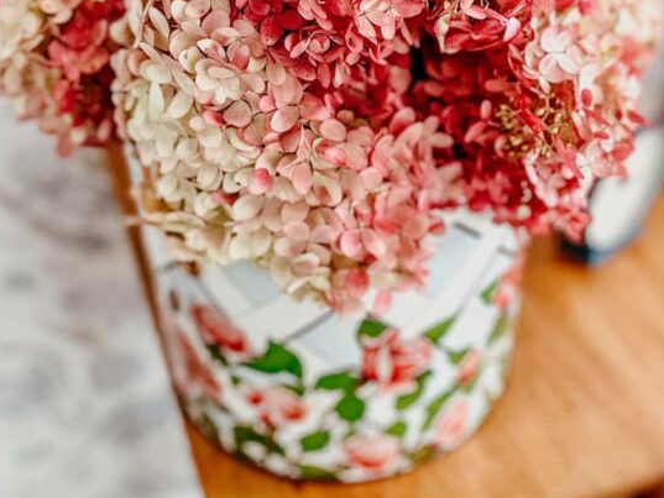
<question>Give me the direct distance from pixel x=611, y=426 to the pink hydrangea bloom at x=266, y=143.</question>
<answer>421 millimetres.</answer>
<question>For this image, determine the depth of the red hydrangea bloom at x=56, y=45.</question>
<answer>698 millimetres.</answer>
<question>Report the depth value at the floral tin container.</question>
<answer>776 millimetres.</answer>
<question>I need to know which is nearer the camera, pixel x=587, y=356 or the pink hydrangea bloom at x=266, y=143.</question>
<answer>The pink hydrangea bloom at x=266, y=143.</answer>
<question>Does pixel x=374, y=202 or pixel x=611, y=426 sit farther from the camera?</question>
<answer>Pixel x=611, y=426.</answer>
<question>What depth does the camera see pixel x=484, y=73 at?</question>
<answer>671 millimetres.</answer>
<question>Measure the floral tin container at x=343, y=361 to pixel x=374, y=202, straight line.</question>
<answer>150 millimetres.</answer>
